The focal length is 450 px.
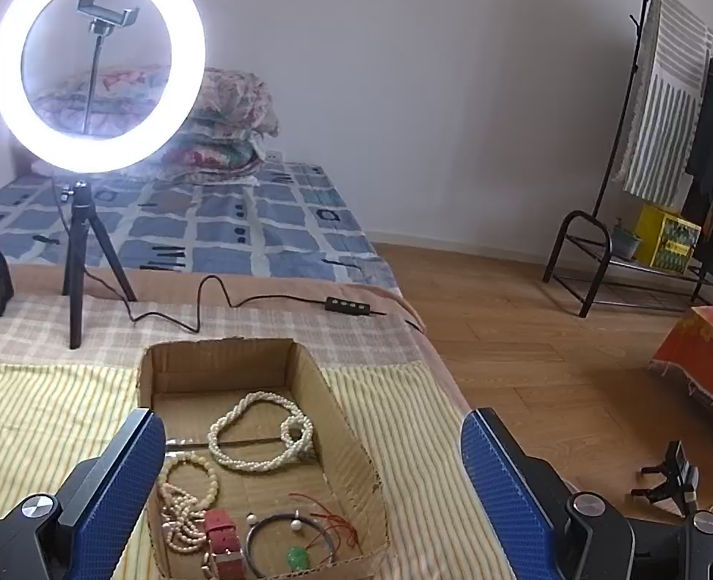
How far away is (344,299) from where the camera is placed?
0.73 m

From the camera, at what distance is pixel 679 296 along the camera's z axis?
232.6cm

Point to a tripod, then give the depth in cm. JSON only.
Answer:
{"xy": [75, 272], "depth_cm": 47.9}

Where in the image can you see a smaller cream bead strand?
(185,502)

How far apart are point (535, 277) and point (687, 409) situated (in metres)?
0.96

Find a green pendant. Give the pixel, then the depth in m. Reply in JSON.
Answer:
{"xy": [297, 557], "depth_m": 0.308}

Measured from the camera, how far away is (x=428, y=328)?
4.549 ft

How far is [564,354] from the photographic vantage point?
1.42m

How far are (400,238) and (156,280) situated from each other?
1449mm

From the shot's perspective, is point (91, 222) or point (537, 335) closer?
point (91, 222)

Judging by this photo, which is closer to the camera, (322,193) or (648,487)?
(648,487)

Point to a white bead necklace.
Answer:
[258, 436]

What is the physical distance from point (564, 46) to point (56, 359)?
2175mm

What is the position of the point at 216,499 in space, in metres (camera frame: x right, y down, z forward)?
(-0.116, 0.180, 0.345)

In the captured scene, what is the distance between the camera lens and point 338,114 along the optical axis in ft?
5.51

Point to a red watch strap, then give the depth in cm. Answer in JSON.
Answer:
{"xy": [225, 542], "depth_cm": 25.6}

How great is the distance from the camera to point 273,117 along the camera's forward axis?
1204mm

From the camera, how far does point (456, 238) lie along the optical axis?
2.06 metres

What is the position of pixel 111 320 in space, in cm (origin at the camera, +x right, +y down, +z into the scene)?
(-32.4, 4.1, 53.9)

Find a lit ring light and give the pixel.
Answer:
(99, 62)

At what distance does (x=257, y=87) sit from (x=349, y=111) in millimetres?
551

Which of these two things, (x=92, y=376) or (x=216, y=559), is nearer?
(x=216, y=559)

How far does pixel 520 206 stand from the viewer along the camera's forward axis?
204.6 cm
